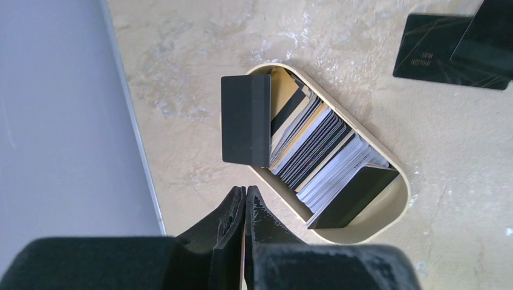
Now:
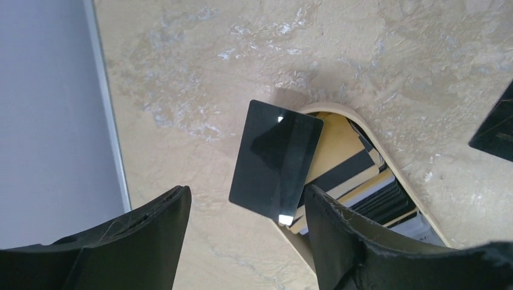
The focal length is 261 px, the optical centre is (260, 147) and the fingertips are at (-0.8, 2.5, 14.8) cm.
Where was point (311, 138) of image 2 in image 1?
[265, 90]
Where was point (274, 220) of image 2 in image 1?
[256, 168]
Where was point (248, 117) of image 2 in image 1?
[222, 90]
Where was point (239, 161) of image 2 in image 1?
[222, 126]
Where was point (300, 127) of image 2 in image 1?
[256, 85]
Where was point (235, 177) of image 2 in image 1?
[223, 139]
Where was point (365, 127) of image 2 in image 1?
[298, 72]
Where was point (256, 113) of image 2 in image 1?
[226, 85]
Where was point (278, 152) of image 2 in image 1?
[246, 109]
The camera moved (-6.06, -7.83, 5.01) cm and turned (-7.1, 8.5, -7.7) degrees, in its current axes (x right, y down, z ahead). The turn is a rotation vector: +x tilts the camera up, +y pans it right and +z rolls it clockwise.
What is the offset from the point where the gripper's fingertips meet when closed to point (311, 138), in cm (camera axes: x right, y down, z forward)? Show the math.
Same point in image 1: (265, 90)
Lens distortion: small
Corrected for the turn = (265, 90) rotated by (7.1, -8.5, 7.7) degrees = (236, 53)
Shift in y = 53 − 138 = -85 px
Pixels from centre = 53 − 147 = -94 px
Depth = (focal length × move down − pixels from centre × move ahead) / shift = (261 × (-7.83) − (-94) × 5.01) / (-85) = (-2043.63 − (-470.94)) / (-85) = -1572.69 / (-85) = 18.5 cm
Right of the camera = (x − centre x) × depth / focal length = (311 − 260) × 18.5 / 261 = 3.6 cm
Down from the camera = (y − centre y) × depth / focal length = (138 − 147) × 18.5 / 261 = -0.6 cm
From the fingertips = (right, down, depth) − fingertips = (3.6, -0.6, 18.5) − (-0.8, 2.5, 14.8) = (4.4, -3.1, 3.7) cm
Between the fingers? no
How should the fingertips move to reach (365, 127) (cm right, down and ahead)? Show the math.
Same point in image 1: (298, 72)
Lens distortion: small
Corrected for the turn = (298, 72) rotated by (7.1, -8.5, 7.7) degrees = (272, 40)
Shift in x = 272 − 365 = -93 px
Pixels from centre = 272 − 260 = 12 px
Depth = (focal length × move right − pixels from centre × move ahead) / shift = (261 × (-6.06) − 12 × 5.01) / (-93) = (-1581.66 − 60.12) / (-93) = -1641.78 / (-93) = 17.7 cm
Right of the camera = (x − centre x) × depth / focal length = (365 − 260) × 17.7 / 261 = 7.1 cm
Down from the camera = (y − centre y) × depth / focal length = (127 − 147) × 17.7 / 261 = -1.4 cm
From the fingertips = (right, down, depth) − fingertips = (7.1, -1.4, 17.7) − (-0.8, 2.5, 14.8) = (7.9, -3.9, 2.9) cm
Between the fingers? no
